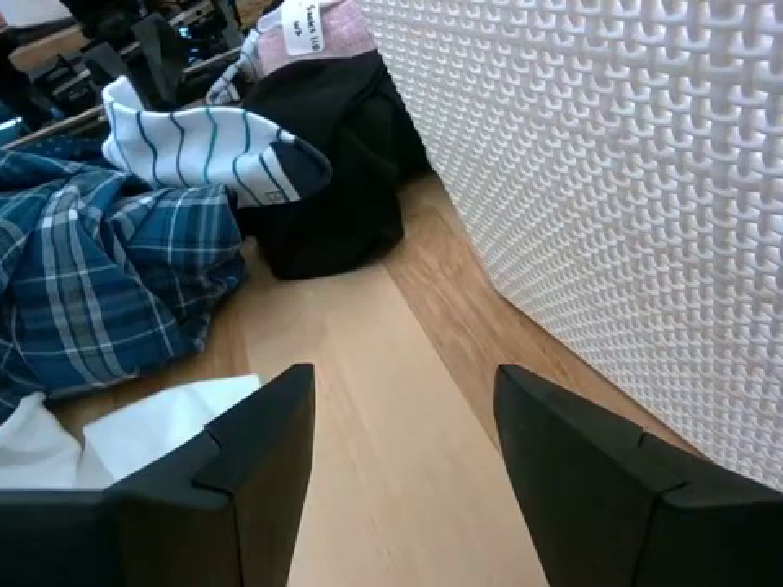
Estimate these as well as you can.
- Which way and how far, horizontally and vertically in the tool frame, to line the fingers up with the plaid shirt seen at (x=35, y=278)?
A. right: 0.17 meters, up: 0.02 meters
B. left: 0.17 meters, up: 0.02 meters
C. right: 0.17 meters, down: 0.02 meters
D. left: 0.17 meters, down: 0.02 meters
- D
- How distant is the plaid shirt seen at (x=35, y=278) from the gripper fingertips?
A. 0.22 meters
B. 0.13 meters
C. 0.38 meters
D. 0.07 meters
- A
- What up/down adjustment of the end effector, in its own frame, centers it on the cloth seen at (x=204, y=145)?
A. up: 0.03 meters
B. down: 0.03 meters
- A
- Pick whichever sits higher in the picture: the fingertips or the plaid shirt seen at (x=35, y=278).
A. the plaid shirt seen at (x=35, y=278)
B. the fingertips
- A
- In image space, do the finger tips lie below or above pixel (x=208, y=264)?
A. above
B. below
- B
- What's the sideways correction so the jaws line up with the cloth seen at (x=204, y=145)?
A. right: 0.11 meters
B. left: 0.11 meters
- B
